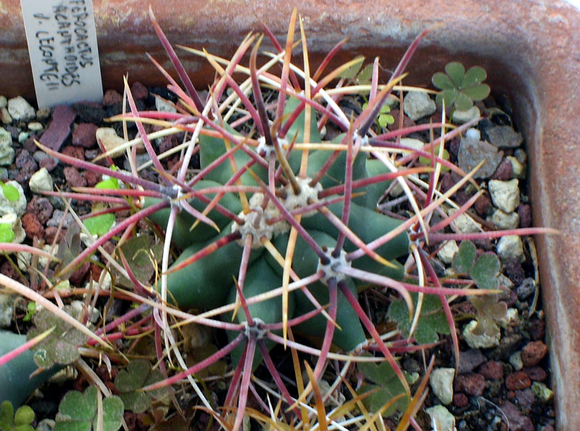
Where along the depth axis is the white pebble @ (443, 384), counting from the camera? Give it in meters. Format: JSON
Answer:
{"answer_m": 0.211}
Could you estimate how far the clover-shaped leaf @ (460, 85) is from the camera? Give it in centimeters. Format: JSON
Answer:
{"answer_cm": 23.7}
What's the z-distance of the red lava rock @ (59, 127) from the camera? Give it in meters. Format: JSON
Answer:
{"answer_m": 0.239}
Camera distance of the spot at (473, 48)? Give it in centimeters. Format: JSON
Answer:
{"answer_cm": 23.7}
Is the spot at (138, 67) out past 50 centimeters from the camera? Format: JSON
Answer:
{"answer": false}
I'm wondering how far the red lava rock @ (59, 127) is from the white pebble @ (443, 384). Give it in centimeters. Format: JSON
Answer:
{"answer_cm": 12.2}
